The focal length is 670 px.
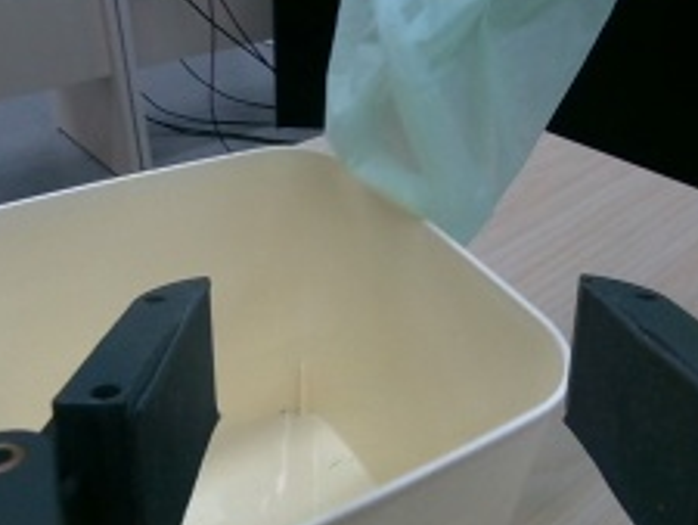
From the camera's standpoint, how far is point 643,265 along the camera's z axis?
0.458 meters

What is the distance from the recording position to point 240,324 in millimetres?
288

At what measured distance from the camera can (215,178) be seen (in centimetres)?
25.2

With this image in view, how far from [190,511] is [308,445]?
0.061 meters

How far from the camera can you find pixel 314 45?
1600 millimetres

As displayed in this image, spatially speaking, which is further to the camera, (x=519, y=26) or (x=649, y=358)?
(x=519, y=26)

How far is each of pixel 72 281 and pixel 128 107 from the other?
61.42 inches

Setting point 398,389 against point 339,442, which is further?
point 339,442

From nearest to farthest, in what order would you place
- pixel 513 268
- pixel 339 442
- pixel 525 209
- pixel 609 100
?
pixel 339 442 < pixel 513 268 < pixel 525 209 < pixel 609 100

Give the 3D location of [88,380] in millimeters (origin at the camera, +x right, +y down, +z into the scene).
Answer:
(-29, 13, 73)

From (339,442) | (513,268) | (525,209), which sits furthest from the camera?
(525,209)

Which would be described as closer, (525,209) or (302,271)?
(302,271)

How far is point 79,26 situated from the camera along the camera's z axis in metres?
1.509

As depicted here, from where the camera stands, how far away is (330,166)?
0.835 ft

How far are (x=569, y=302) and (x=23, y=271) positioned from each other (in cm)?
31.6

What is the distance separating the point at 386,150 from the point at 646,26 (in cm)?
102.2

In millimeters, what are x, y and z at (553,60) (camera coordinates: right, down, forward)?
(63, -62, 208)

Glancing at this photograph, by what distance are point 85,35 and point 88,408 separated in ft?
5.443

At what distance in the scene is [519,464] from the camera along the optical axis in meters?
0.162

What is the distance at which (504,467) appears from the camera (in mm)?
157

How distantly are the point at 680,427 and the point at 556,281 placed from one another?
0.380 meters

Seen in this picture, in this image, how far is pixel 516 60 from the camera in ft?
0.670

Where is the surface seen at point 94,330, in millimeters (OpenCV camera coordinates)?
(-96, 26, 251)
